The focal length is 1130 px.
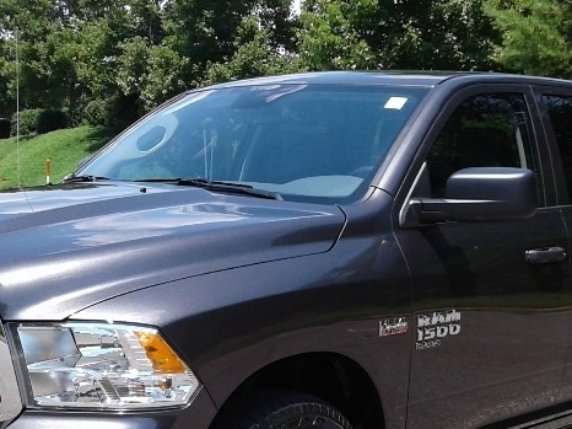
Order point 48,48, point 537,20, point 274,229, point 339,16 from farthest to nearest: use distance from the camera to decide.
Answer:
point 48,48 → point 339,16 → point 537,20 → point 274,229

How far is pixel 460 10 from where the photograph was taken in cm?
2178

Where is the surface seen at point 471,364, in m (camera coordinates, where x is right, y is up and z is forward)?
(0.71, -0.57, 4.29)

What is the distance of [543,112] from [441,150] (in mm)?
900

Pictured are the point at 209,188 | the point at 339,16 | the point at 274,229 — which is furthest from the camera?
the point at 339,16

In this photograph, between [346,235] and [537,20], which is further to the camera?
[537,20]

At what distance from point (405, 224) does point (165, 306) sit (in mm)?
1166

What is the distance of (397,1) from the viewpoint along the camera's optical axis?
865 inches

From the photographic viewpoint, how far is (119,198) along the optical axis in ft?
13.6

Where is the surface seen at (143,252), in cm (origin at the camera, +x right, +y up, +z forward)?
(-43, -12, 341)

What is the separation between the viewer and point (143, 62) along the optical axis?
37.7 m

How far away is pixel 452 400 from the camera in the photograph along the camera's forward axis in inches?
166

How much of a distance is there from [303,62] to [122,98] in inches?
787

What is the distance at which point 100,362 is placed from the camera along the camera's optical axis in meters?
3.16

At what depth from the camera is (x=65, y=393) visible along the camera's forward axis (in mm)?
3141

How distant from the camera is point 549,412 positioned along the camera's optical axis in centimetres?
483

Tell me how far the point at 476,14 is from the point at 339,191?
59.6 feet

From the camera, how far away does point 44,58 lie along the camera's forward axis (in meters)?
49.1

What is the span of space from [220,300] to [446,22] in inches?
763

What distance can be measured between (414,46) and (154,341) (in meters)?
19.1

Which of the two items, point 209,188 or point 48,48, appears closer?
point 209,188

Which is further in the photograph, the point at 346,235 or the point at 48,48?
the point at 48,48

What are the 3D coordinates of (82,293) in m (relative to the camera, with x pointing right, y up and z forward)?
(-0.58, -0.22, 3.21)
